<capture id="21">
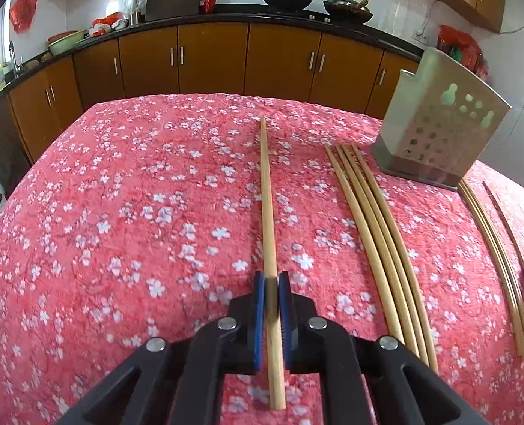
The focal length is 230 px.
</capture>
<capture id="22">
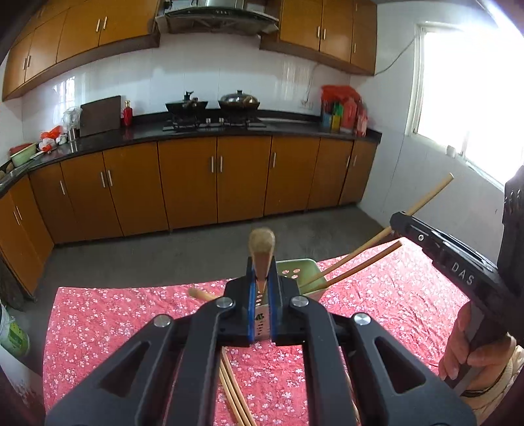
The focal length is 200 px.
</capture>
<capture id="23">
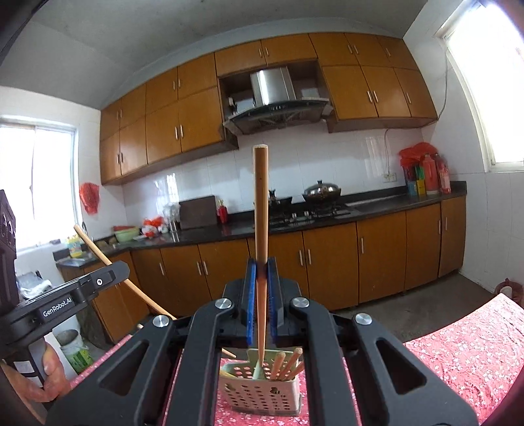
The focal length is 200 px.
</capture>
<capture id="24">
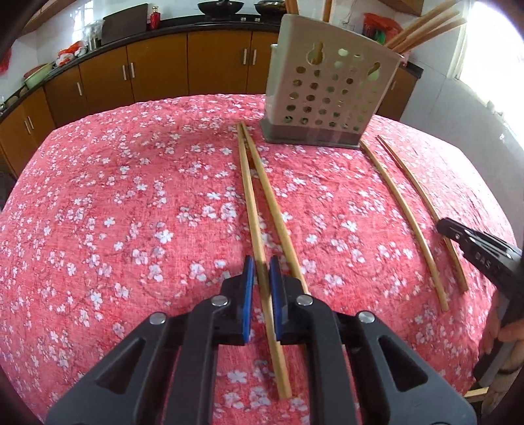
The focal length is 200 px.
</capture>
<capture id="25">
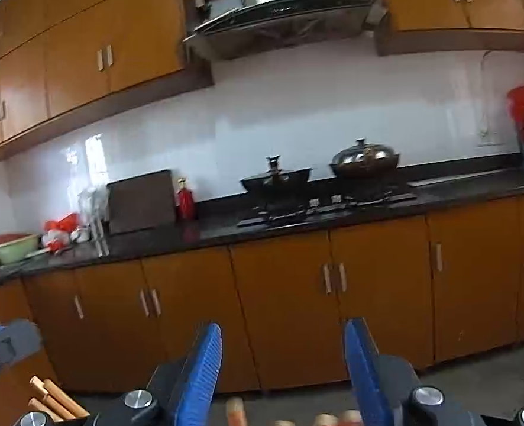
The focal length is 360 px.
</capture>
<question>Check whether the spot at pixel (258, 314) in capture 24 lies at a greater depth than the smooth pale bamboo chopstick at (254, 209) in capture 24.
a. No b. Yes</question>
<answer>a</answer>
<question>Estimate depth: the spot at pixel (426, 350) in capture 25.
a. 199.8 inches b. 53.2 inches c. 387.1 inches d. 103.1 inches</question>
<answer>b</answer>
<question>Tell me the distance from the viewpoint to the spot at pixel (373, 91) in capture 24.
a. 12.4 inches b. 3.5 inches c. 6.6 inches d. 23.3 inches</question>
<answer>c</answer>
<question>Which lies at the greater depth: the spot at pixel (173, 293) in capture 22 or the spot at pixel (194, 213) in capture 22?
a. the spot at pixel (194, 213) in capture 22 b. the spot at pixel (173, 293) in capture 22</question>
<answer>a</answer>
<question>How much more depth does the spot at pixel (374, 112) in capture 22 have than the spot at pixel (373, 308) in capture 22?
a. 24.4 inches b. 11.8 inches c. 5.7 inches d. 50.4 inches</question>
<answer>d</answer>
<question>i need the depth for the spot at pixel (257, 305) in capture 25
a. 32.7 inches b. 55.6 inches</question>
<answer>b</answer>
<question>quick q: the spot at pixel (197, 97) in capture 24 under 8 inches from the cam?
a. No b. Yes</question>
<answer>a</answer>
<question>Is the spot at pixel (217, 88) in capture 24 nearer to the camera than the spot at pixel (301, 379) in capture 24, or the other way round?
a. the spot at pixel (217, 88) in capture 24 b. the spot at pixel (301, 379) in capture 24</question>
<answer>b</answer>
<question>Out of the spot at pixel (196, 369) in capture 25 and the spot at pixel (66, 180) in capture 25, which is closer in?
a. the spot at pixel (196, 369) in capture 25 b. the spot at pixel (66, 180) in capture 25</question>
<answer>a</answer>
